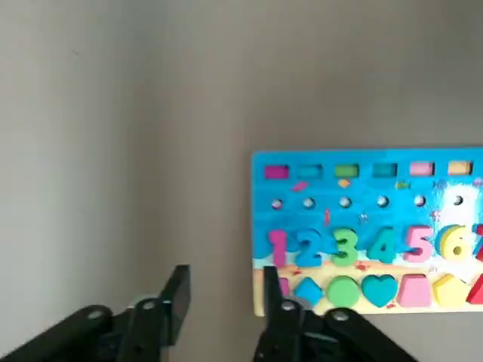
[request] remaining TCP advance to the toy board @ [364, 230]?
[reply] The toy board @ [364, 230] is 14.8 cm ahead.
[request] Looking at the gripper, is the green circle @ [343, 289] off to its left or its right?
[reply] Pretty sure it's right.
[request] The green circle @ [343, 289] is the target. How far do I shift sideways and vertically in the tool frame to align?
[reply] The gripper should go 11.1 cm to the right and 7.8 cm down.
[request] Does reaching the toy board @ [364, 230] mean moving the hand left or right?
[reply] My answer: right.
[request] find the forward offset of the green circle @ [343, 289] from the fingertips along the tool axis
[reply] It's 14.3 cm.
